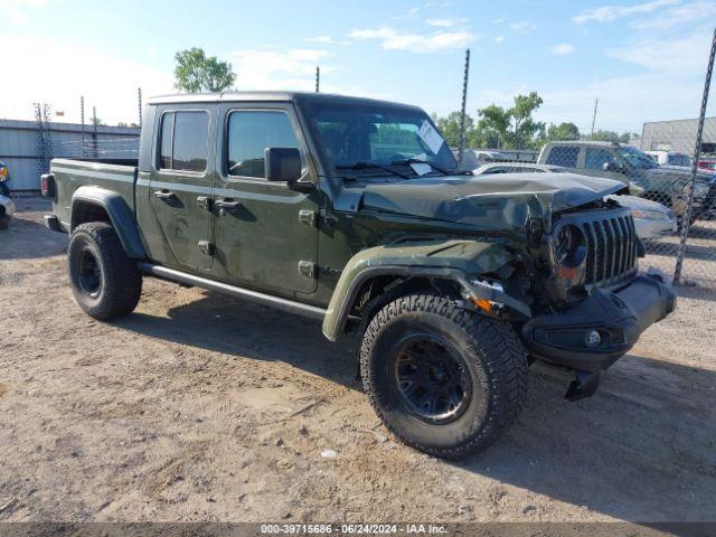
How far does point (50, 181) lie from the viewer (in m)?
5.86

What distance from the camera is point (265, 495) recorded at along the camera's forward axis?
286 centimetres

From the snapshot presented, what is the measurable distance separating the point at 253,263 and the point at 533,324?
6.55 feet

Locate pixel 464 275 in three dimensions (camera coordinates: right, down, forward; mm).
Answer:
(539, 37, 2918)

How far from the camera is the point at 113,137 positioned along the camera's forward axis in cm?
1647

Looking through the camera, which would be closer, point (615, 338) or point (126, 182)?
point (615, 338)

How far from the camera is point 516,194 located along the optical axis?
310 centimetres

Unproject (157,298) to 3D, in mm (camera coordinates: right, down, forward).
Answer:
(-2152, 318, 6199)

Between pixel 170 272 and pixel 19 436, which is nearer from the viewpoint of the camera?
pixel 19 436

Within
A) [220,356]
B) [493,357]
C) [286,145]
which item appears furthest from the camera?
[220,356]

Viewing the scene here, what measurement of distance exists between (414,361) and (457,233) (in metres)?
0.77

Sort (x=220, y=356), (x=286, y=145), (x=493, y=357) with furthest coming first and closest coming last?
(x=220, y=356)
(x=286, y=145)
(x=493, y=357)

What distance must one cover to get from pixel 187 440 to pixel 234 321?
220cm

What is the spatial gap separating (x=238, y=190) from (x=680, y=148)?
1680 inches

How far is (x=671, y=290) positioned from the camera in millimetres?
3885

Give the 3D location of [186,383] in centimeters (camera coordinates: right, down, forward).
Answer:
(-122, 81, 411)

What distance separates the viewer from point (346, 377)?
4.28m

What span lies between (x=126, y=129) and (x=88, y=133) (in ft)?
4.55

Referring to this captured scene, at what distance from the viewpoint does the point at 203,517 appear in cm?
268

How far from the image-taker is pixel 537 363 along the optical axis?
3312 millimetres

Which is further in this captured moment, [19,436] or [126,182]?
[126,182]

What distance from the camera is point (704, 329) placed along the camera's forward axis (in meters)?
5.69

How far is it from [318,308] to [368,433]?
34.3 inches
